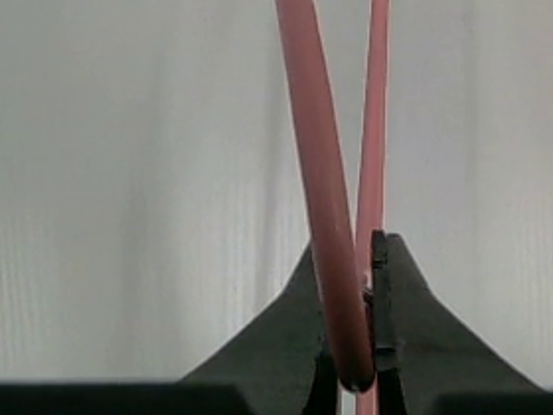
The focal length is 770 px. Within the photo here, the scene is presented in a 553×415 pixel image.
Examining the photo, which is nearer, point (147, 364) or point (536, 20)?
point (147, 364)

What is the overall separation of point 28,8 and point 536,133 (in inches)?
11.06

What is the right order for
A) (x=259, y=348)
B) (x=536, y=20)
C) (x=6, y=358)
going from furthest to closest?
(x=536, y=20) > (x=6, y=358) > (x=259, y=348)

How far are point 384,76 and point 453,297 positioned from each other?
0.129 m

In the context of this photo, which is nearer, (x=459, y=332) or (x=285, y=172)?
(x=459, y=332)

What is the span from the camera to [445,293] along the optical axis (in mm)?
424

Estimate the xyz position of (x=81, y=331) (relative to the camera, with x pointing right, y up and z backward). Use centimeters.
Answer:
(-9.3, -5.9, -39.4)

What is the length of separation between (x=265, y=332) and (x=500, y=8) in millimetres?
380

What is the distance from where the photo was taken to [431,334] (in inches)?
3.72

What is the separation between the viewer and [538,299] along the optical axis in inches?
17.05

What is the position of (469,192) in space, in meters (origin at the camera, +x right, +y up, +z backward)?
(0.109, 0.008, -0.426)

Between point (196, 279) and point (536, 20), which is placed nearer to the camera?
point (196, 279)

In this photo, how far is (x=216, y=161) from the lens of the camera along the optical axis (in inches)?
15.91

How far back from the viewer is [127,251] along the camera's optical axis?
0.397 meters

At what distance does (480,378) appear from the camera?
0.080 m

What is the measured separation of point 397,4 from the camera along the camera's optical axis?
1.376 ft

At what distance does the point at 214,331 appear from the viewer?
404 mm

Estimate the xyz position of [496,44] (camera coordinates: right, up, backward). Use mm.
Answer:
(127, 94, -429)

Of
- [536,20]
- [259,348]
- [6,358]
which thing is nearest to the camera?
[259,348]

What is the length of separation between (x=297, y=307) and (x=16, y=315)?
312 mm

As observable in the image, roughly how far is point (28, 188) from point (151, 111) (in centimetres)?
6.9

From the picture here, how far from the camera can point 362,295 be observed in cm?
10.9

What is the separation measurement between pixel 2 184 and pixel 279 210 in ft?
0.441
